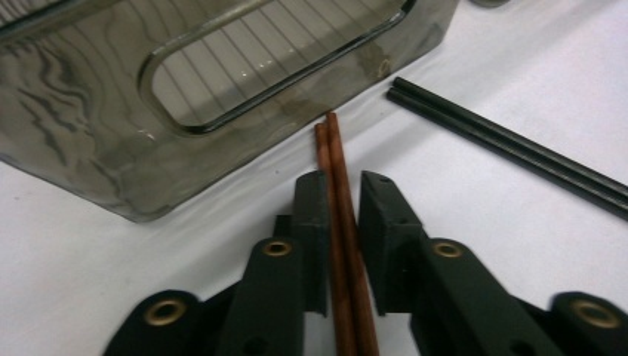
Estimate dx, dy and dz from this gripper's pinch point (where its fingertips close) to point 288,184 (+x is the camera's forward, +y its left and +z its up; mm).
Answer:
(8, 19, 5)

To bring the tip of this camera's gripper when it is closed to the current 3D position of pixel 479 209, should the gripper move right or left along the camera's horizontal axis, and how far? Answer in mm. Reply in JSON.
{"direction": "right", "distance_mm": 50}

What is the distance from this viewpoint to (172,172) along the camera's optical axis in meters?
0.099

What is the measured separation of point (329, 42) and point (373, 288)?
0.109 meters

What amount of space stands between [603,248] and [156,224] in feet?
0.514

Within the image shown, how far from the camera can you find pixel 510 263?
0.108m

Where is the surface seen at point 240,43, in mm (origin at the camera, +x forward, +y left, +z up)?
(147, 34, 61)

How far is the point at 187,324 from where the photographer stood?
54mm

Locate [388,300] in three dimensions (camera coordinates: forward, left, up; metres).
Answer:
(0.076, -0.018, -0.029)

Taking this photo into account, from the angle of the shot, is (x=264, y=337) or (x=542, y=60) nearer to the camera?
(x=264, y=337)

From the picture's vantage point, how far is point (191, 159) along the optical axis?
0.099m

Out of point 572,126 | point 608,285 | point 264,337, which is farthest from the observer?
point 572,126

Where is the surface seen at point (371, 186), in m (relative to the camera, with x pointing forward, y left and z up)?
(0.089, -0.016, -0.002)

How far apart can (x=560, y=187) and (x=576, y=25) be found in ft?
0.268

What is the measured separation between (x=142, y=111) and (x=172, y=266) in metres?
0.061

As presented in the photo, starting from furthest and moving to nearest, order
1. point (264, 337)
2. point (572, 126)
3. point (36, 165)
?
point (572, 126) → point (36, 165) → point (264, 337)

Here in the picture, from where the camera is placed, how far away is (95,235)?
0.117 metres

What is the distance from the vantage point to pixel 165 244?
0.378ft

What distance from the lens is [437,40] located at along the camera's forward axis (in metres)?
0.138

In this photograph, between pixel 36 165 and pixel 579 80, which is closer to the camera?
pixel 36 165

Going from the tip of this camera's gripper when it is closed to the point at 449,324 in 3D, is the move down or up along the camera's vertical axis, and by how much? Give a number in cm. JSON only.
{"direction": "down", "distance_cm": 1.8}

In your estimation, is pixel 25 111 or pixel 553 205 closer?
pixel 25 111

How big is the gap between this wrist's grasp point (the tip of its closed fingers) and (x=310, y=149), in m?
0.026

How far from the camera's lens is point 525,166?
0.120m

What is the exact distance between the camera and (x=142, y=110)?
0.073 metres

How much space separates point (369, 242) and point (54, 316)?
0.357 feet

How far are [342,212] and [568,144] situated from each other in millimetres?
95
